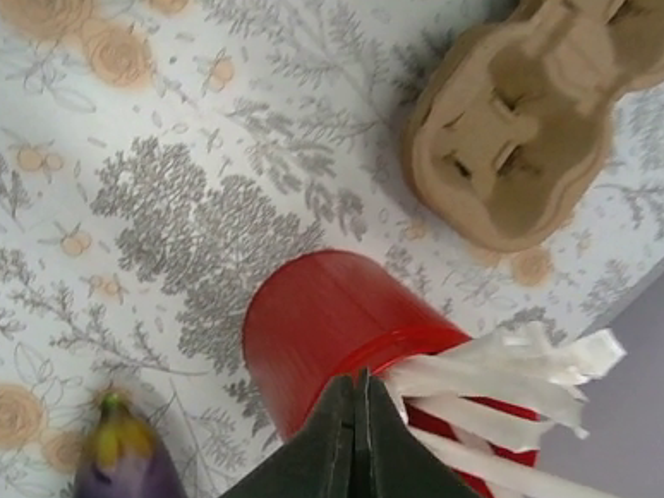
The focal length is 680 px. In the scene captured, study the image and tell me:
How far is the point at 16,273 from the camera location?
0.356 meters

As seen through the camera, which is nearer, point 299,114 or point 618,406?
point 299,114

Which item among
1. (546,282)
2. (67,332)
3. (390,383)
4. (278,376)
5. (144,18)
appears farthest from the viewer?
(546,282)

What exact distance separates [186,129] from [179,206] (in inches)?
1.62

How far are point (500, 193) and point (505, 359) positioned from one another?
0.194m

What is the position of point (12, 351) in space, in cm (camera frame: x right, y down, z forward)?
(-17.1, 5.5, 36.4)

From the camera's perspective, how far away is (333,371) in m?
0.271

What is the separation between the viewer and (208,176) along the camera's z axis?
0.373 metres

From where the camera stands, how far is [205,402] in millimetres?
403

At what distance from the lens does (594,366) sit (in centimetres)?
20.4

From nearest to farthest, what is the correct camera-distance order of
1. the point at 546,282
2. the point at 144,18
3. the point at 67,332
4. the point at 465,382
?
the point at 465,382, the point at 144,18, the point at 67,332, the point at 546,282

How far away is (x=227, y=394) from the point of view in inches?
15.98

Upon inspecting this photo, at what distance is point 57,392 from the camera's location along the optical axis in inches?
14.81

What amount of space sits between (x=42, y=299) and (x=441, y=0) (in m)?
0.273

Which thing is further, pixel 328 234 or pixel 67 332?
pixel 328 234

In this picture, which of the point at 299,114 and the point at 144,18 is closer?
the point at 144,18

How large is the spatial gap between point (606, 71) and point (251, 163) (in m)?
0.197

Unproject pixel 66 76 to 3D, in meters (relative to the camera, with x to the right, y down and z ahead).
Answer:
(-0.130, -0.084, 0.342)

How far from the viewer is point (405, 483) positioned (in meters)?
0.084

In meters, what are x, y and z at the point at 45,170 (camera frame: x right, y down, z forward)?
(-0.144, -0.039, 0.349)

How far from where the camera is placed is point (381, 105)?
391 mm

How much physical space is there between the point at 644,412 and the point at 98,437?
0.346m

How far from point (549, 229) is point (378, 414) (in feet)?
0.932
